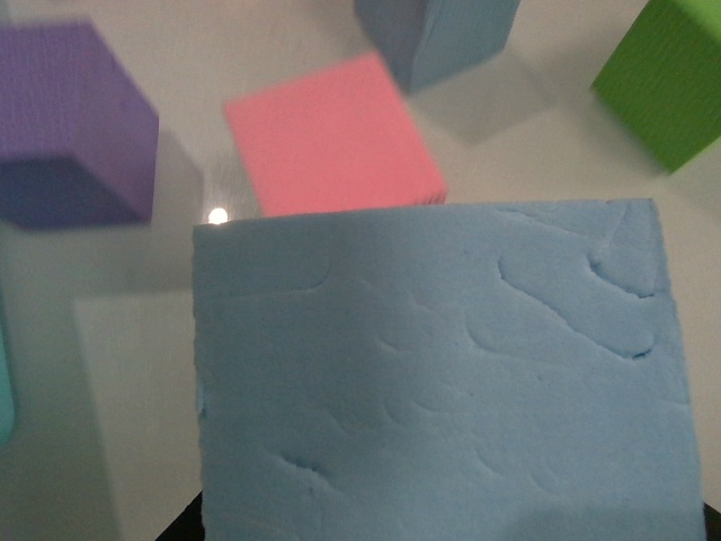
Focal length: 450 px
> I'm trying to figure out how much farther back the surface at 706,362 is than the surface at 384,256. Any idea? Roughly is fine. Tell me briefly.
About 13cm further away.
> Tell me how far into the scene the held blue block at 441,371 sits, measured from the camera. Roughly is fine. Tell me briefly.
Roughly 6cm from the viewpoint.
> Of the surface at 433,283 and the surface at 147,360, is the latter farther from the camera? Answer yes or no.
yes
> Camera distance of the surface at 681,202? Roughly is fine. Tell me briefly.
21cm from the camera.
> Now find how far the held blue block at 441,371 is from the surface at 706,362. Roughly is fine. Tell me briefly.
I'd say 20cm.
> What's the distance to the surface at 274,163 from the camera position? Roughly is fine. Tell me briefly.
About 15cm from the camera.
